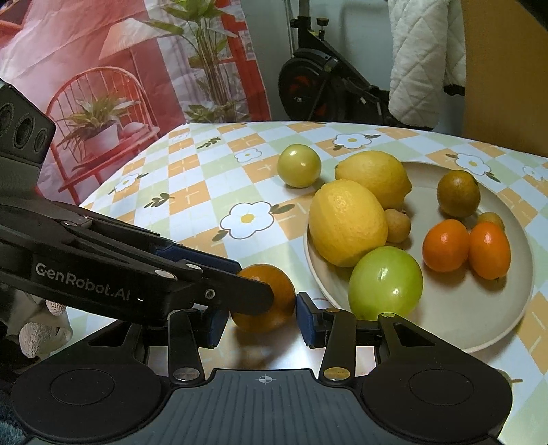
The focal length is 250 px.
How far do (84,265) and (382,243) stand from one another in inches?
6.29

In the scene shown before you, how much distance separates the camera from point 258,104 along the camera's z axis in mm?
1026

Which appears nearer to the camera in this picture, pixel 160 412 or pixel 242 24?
pixel 160 412

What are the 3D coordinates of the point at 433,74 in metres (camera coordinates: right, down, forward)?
(0.440, -0.427, 0.447)

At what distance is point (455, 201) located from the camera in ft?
0.545

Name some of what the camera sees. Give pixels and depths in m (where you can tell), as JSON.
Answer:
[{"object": "plate", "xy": [480, 308]}, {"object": "white quilted cloth", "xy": [421, 58], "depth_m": 0.433}, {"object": "exercise bike", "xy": [325, 86], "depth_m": 0.978}]

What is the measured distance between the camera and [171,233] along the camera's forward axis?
270 mm

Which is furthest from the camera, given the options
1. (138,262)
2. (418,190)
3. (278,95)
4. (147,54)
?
(278,95)

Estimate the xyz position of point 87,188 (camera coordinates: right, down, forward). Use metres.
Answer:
(-0.672, -0.194, 0.796)

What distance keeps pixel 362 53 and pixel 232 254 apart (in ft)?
4.368

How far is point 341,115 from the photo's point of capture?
104.7cm

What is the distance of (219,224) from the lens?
261 mm

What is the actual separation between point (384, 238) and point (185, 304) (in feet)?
0.422

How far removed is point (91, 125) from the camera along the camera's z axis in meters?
0.695

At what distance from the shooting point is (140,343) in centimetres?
7.2

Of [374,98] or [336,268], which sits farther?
[374,98]

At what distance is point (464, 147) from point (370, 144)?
15.4 centimetres

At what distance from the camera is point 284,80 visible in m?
1.175
